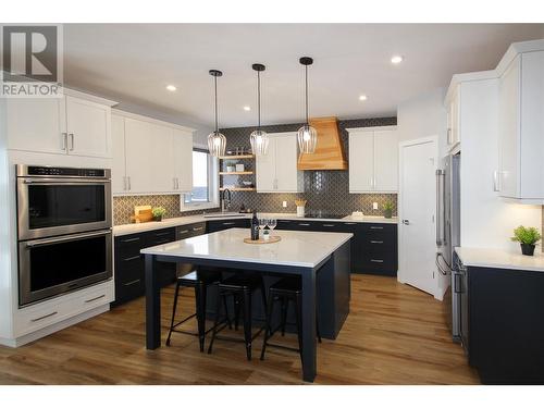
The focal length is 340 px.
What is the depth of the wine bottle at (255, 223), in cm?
325.6
